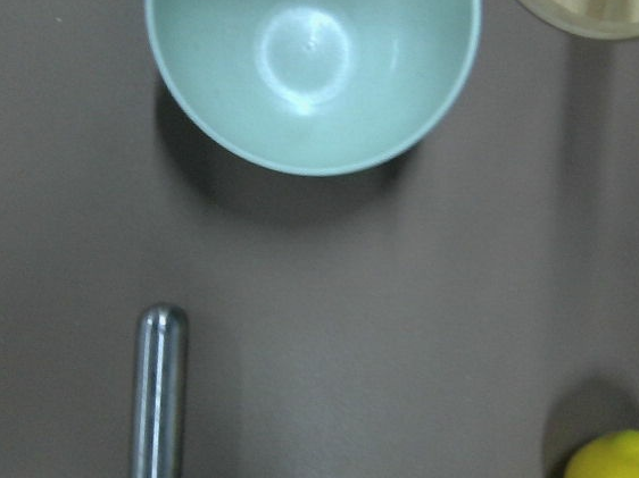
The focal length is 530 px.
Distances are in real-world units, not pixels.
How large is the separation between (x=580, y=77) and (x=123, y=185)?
24.5cm

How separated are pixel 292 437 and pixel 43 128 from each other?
0.20 m

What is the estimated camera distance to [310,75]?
25.8 centimetres

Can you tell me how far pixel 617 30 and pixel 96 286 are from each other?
300mm

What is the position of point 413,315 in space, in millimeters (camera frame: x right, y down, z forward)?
(50, 40, 278)

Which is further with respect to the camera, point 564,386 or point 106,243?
point 564,386

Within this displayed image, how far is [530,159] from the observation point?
280 mm

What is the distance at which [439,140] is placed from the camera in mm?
274

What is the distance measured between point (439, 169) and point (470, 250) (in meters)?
0.05

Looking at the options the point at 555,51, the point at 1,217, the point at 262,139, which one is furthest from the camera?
the point at 555,51

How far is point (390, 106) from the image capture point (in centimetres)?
24.4

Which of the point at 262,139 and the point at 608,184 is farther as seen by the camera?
the point at 608,184

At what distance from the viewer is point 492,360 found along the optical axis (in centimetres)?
28.4

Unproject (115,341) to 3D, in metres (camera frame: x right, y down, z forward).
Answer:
(-0.100, 0.050, 0.261)

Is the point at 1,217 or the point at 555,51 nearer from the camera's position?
the point at 1,217

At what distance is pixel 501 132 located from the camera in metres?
0.28

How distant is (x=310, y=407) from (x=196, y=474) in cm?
6.7

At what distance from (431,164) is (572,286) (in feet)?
0.34

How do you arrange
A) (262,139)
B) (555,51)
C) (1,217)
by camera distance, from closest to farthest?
(262,139) → (1,217) → (555,51)

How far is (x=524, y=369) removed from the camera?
0.29 m

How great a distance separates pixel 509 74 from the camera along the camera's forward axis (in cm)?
27.6

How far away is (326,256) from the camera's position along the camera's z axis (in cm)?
27.2

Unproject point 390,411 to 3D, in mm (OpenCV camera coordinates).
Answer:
(38, 92, 280)
